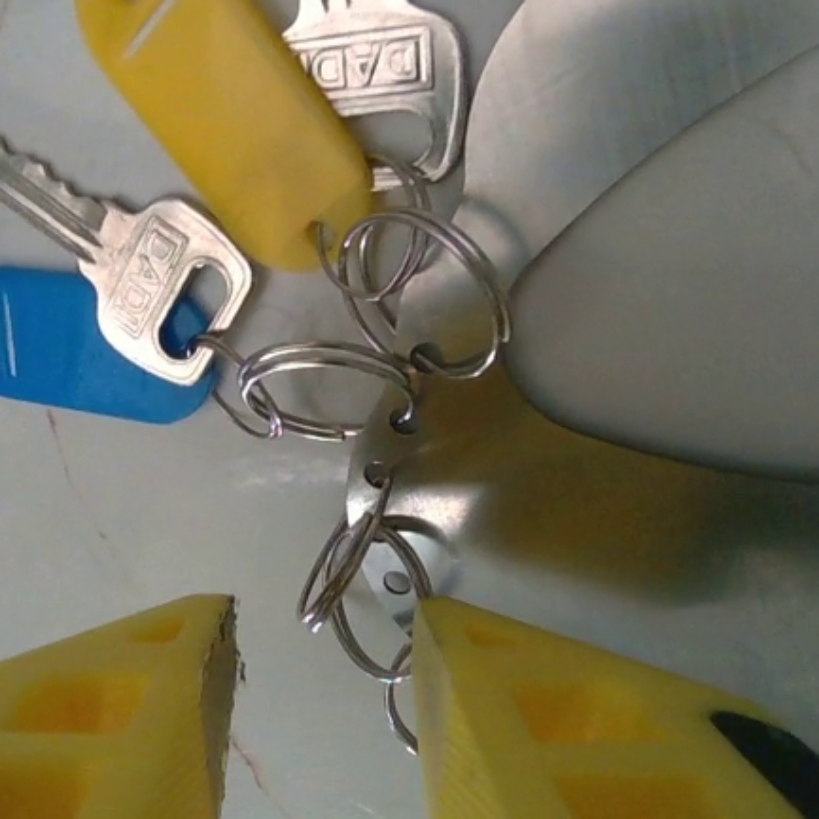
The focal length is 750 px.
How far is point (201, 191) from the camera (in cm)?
9.7
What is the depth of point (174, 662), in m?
0.07
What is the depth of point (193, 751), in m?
0.07
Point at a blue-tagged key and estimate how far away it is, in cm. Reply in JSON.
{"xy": [137, 271], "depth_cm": 10.5}
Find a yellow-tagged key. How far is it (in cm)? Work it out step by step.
Pixel: (365, 44)
Edge pixels: (318, 84), (425, 9)
Size in pixels = √((425 - 318)² + (84 - 9)²) = 131 px
Real size ≈ 1.5 cm
Distance = focal length × real size / size in pixels = 750 × 1.5 / 131 = 8.6 cm
